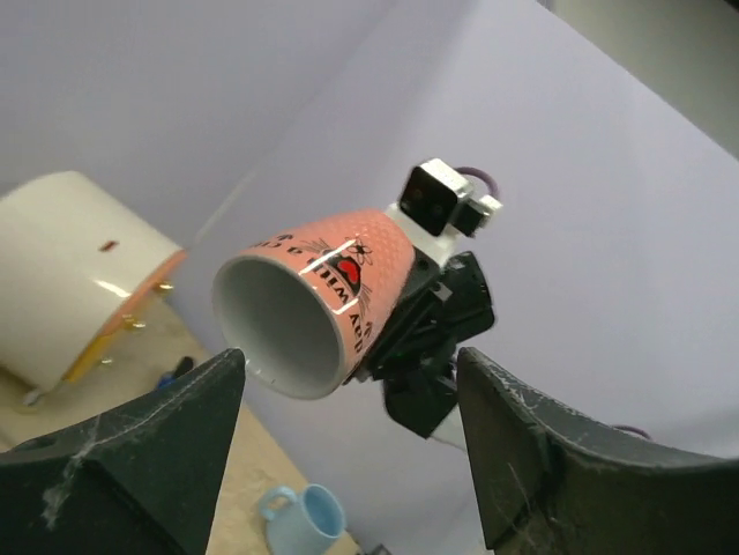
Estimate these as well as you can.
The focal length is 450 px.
- lens-to-point (194, 213) distance: 949 mm.
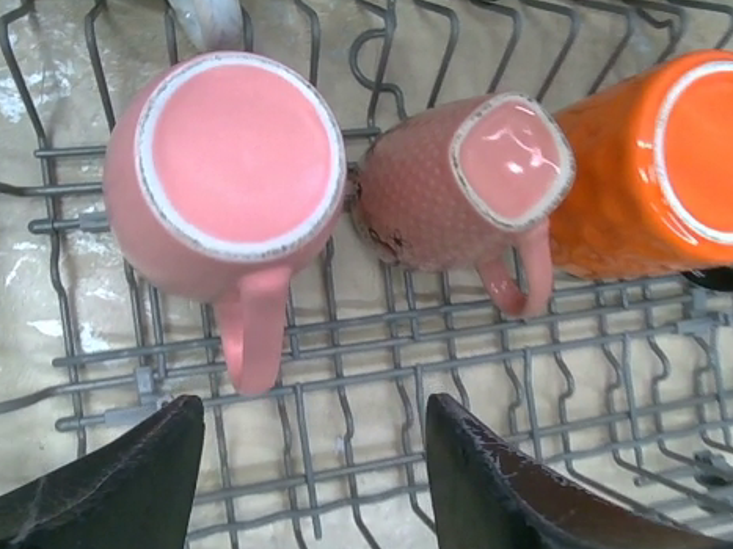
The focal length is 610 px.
- lens-to-point (641, 54) distance: 335 mm.
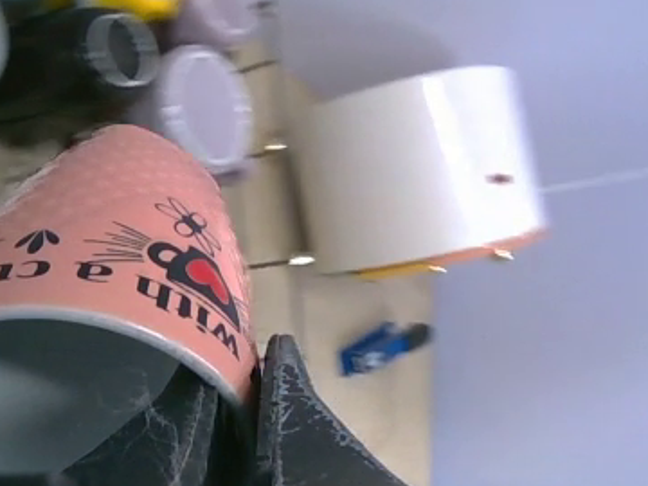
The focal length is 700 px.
- lens-to-point (569, 155) distance: 1004 mm.
